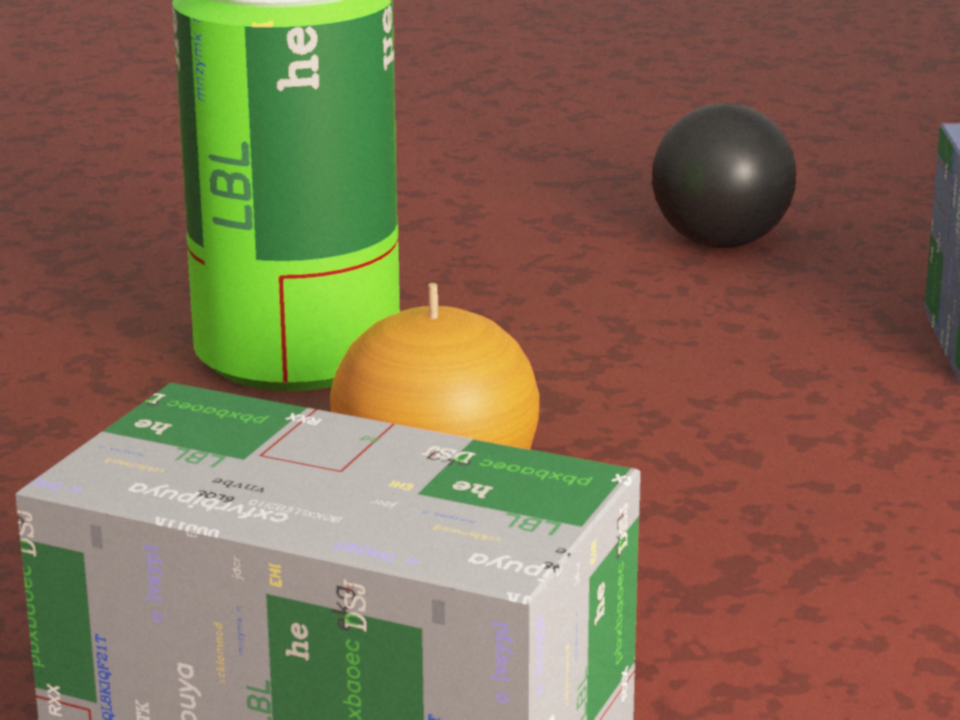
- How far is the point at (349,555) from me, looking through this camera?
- 0.455 meters
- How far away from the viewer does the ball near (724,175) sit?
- 0.809 meters
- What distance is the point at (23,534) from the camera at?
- 0.488 meters
